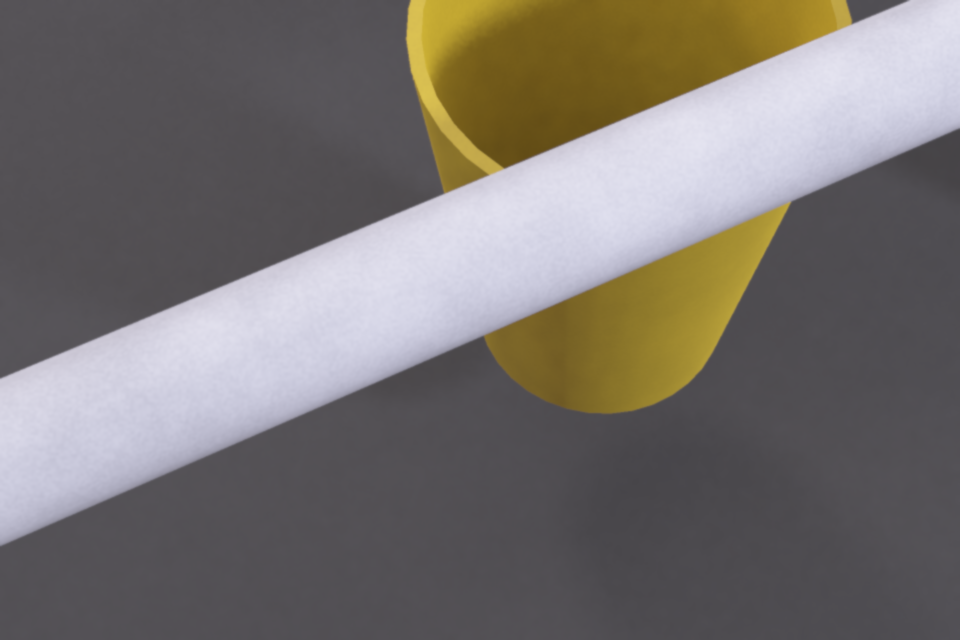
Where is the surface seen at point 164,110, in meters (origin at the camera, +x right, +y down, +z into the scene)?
(-0.096, -0.064, 0.549)

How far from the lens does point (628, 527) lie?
48.4cm

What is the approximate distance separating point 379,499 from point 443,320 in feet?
0.619

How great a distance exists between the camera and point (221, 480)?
0.491m

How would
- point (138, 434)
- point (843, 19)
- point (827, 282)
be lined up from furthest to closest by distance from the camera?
point (827, 282) > point (843, 19) > point (138, 434)

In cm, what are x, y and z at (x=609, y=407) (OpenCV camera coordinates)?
(3.2, 2.2, 44.7)

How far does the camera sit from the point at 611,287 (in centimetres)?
37.5

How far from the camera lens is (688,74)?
428 mm

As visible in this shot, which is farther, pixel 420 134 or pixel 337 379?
pixel 420 134

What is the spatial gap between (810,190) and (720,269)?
52mm

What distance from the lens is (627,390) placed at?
43.6 cm

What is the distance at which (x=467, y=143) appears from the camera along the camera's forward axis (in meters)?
0.352

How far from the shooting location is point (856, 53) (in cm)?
32.5

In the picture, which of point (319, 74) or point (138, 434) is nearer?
point (138, 434)

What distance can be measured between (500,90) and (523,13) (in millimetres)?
21

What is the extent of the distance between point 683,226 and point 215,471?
21.3cm

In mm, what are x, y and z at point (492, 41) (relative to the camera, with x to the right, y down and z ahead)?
(3, -63, 410)

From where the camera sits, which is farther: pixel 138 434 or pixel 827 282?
pixel 827 282

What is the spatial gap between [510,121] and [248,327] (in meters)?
0.153

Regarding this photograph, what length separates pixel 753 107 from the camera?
319mm

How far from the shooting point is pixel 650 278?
37.1 centimetres

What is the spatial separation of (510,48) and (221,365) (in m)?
0.148

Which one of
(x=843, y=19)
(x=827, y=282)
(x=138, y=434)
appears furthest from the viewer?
(x=827, y=282)
